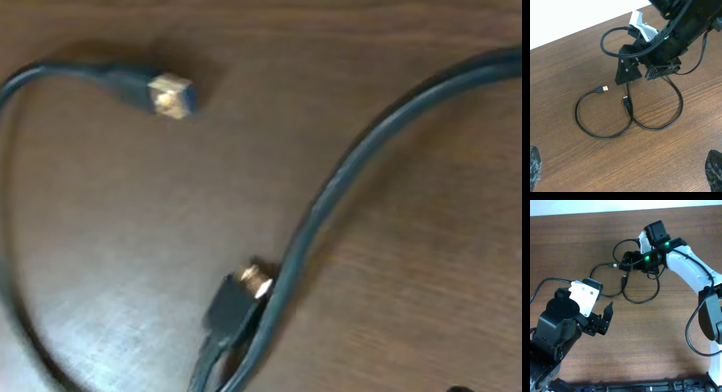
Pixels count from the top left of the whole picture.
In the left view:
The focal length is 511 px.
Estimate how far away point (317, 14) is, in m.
0.144
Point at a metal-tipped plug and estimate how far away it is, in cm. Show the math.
Pixel: (174, 97)
Edge pixels: (151, 95), (193, 95)
Span in pixels = 193 - 151 = 42 px
Physical span: about 1.4 cm
Depth = focal length * physical span / span in pixels = 511 * 1.4 / 42 = 17.0 cm
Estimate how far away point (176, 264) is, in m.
0.187
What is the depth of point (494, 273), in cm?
13.0
